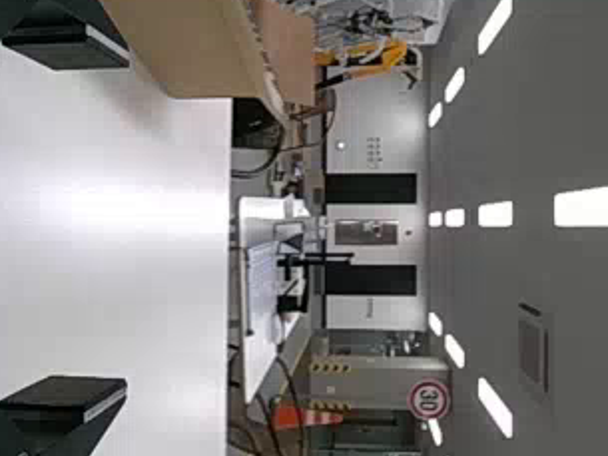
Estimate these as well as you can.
The point at (x=563, y=385) is how far from the point at (x=407, y=174), in feet? Digits only.
Answer: 20.3
The point at (x=563, y=377) is how far from the point at (x=507, y=32), in feet? Digits only.
Answer: 12.4
The point at (x=66, y=212) is how far from the point at (x=389, y=22), in feet? Digits only.
Answer: 13.2
